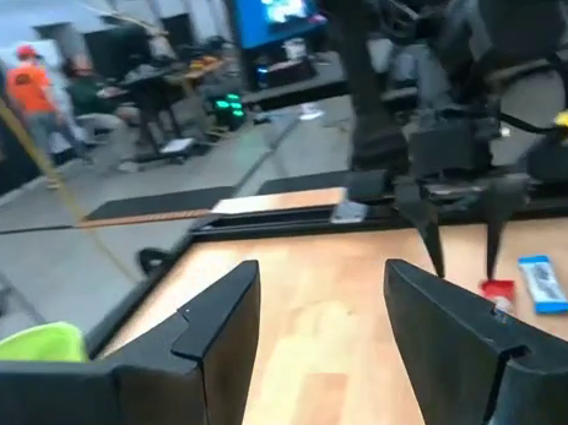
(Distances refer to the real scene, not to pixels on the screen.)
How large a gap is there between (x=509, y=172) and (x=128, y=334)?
20.68 inches

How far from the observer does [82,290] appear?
2.556m

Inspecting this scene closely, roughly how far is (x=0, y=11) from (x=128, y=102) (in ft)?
6.658

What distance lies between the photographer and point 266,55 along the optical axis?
4.166 feet

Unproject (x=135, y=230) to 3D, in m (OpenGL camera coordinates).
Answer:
(-1.206, -0.150, -3.224)

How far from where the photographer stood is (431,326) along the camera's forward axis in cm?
7.9

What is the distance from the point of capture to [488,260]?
335 mm

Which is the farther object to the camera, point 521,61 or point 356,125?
point 356,125

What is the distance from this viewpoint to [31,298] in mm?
2653

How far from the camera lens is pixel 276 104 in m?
1.278

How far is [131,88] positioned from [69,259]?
2179 mm

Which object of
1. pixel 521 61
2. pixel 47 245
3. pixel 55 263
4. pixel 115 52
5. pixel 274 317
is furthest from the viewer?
pixel 115 52

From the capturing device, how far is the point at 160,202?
144.45 inches

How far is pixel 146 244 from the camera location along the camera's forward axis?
9.629ft

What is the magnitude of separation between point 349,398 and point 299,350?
0.292ft

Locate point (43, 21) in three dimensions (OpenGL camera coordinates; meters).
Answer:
(-3.007, 2.393, -4.927)

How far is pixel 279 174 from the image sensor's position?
349.3cm

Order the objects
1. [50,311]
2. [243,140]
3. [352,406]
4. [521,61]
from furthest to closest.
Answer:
[243,140], [50,311], [352,406], [521,61]

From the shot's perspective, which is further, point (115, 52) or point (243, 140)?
point (243, 140)

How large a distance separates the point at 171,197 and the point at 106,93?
162.0 cm

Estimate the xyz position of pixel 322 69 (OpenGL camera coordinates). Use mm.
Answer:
(125, 471, -1305)

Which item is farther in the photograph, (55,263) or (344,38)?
(55,263)

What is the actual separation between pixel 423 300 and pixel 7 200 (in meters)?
6.227
